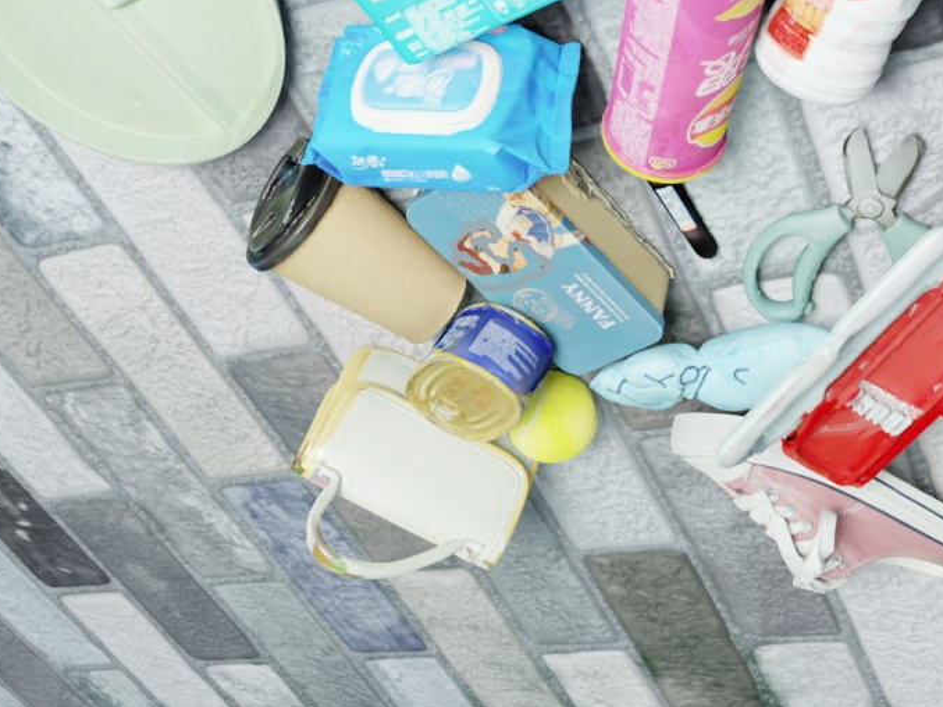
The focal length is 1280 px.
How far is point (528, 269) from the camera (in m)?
0.778
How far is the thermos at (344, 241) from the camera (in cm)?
83.2
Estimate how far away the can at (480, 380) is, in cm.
84.9
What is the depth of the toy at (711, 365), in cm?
83.7
